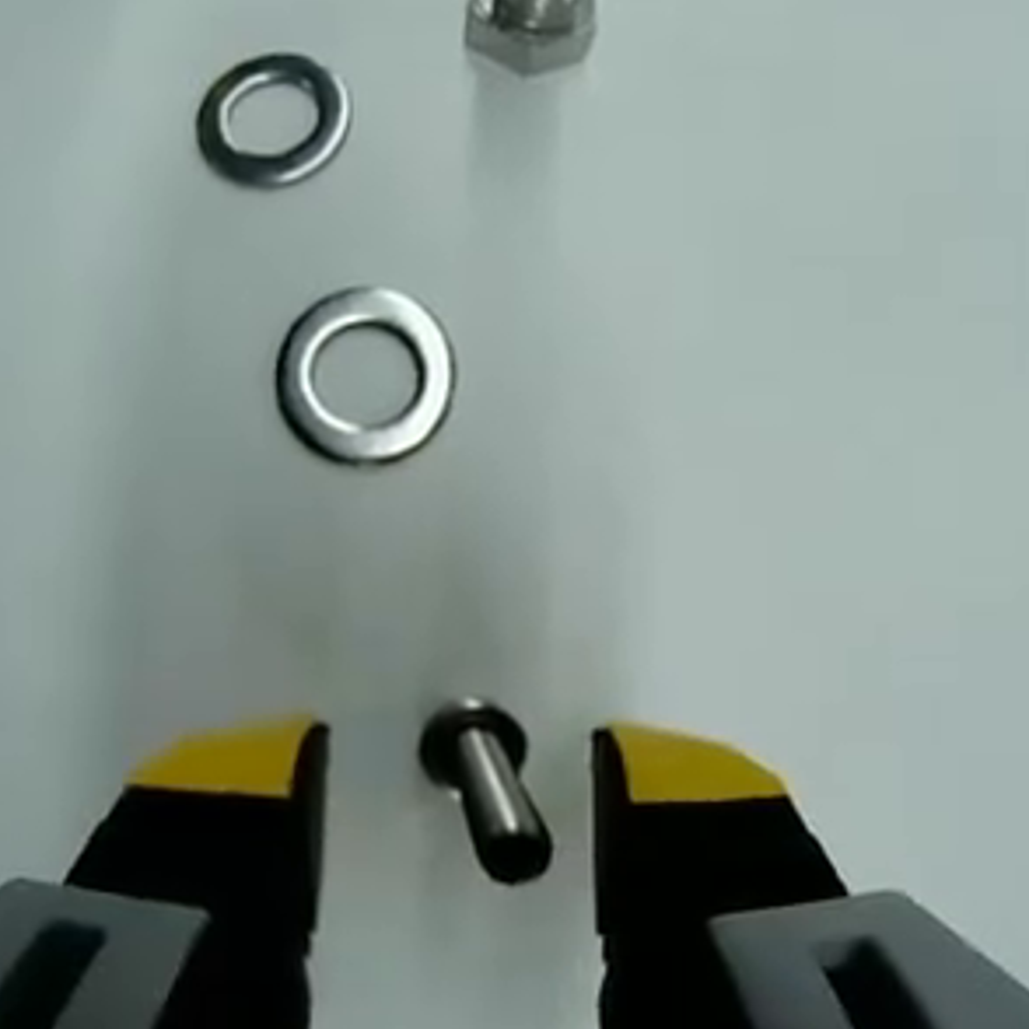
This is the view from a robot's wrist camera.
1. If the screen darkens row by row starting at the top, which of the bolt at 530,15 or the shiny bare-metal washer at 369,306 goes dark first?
the bolt
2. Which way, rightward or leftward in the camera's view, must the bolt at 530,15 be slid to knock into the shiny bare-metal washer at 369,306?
leftward
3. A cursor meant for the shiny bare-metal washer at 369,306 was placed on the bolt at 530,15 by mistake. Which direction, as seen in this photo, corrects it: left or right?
left
